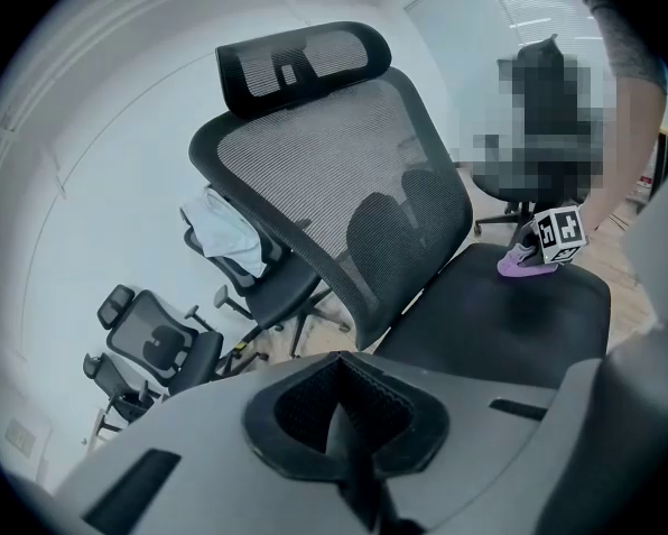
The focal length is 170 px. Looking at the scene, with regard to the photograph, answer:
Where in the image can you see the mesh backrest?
[339, 192]

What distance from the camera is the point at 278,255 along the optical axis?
116.1 centimetres

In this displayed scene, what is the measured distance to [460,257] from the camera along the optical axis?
0.455m

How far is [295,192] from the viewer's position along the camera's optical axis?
0.261 m

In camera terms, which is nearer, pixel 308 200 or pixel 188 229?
pixel 308 200

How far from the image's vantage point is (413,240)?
1.105 feet

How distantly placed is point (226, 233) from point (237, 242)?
0.087m

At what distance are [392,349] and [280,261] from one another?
0.992m

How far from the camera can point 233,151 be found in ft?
0.743

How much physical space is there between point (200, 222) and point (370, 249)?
1.107m

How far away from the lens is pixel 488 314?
0.973 feet

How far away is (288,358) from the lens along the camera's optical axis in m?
1.125

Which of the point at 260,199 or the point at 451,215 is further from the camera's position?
the point at 451,215

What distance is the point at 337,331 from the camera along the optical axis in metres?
1.100

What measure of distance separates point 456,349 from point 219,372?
67.51 inches

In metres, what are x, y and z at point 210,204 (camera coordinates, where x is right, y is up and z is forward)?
(-0.795, 0.404, 0.912)

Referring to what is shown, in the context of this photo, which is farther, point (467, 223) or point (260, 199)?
point (467, 223)

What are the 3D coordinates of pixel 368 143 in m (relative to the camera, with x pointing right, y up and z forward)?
(0.066, 0.245, 0.286)
